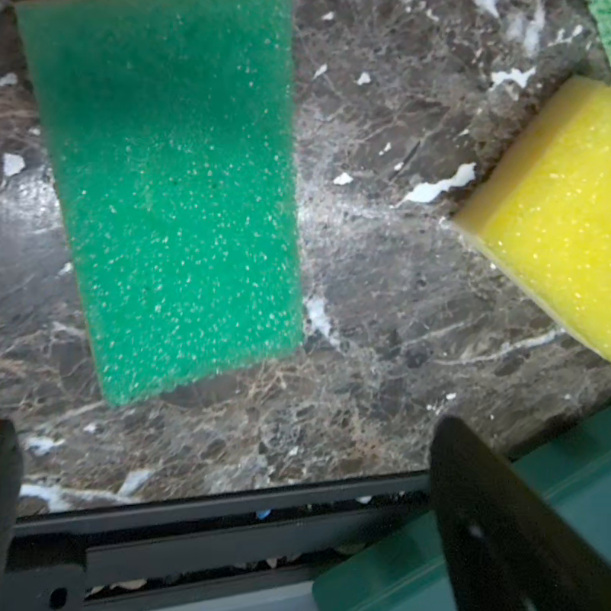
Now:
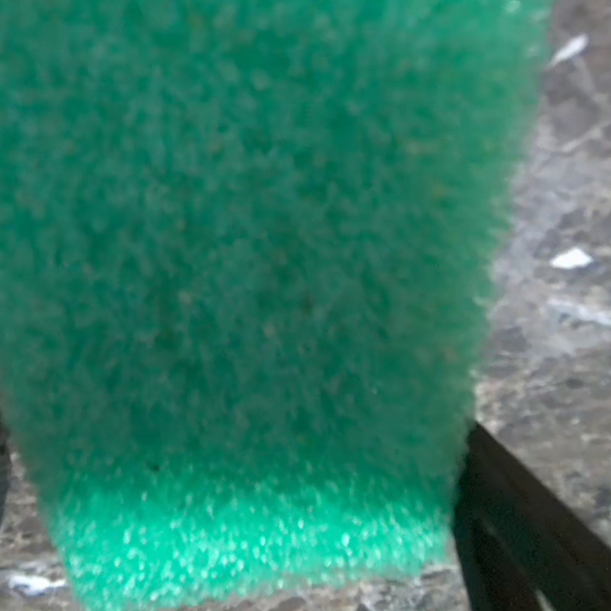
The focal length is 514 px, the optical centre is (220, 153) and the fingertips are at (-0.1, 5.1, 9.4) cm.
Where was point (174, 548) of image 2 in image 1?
[158, 348]
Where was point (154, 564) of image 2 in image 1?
[147, 360]
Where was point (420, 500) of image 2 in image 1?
[285, 310]
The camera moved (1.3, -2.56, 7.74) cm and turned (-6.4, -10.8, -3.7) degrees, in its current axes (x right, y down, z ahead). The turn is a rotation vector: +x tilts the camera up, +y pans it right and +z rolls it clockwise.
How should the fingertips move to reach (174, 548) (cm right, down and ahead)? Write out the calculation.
Match in image 1: (158, 348)
Lens distortion: small
Without the rotation = (158, 348) rotated by (6.4, 10.8, 3.7) degrees = (246, 282)
Parallax in y = 282 − 548 = -266 px
Pixels from centre = 282 − 153 = 129 px
Depth = (focal length × move down − pixels from centre × move ahead) / parallax = (514 × (-2.56) − 129 × 7.74) / (-266) = (-1315.84 − 998.46) / (-266) = -2314.3 / (-266) = 8.7 cm
Right of the camera ≈ -0.8 cm
Down from the camera ≈ 6.3 cm
Offset = (right, down, depth) − fingertips = (-0.8, 6.3, 8.7) − (-0.1, 5.1, 9.4) = (-0.7, 1.2, -0.7) cm
Between the fingers? yes
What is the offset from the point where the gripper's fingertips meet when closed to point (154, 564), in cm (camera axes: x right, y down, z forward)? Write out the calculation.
Match in image 1: (147, 360)
Lens distortion: small
Without the rotation = (147, 360) rotated by (6.4, 10.8, 3.7) degrees = (235, 292)
Parallax in y = 292 − 564 = -272 px
Pixels from centre = 292 − 153 = 139 px
Depth = (focal length × move down − pixels from centre × move ahead) / parallax = (514 × (-2.56) − 139 × 7.74) / (-272) = (-1315.84 − 1075.86) / (-272) = -2391.7 / (-272) = 8.8 cm
Right of the camera ≈ -1.1 cm
Down from the camera ≈ 6.6 cm
Offset = (right, down, depth) − fingertips = (-1.1, 6.6, 8.8) − (-0.1, 5.1, 9.4) = (-1.0, 1.5, -0.6) cm
Between the fingers? maybe
